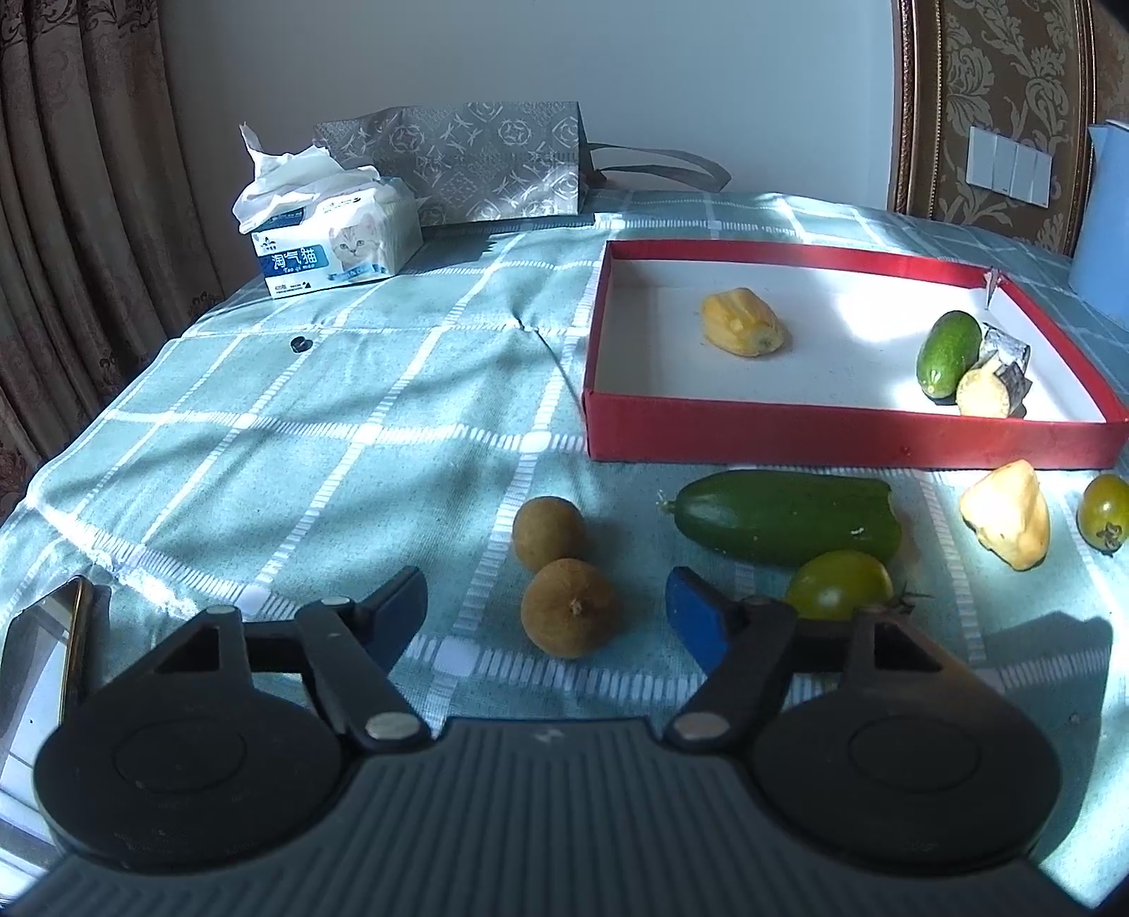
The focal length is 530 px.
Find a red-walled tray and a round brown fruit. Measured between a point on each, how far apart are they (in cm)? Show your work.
Red-walled tray: pixel (641, 351), depth ≈ 27.4 cm
Round brown fruit: pixel (570, 609), depth ≈ 14.1 cm
Gap in the image plane ≈ 10.5 cm
Depth gap = 27.4 - 14.1 = 13.3 cm
Total distance = √(gap in the image plane² + depth gap²) = √(10.5² + 13.3²) = 16.9 cm
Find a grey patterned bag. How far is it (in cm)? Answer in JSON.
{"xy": [480, 160], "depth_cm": 45.6}
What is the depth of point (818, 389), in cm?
23.8
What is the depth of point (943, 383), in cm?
20.9
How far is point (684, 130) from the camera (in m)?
0.64
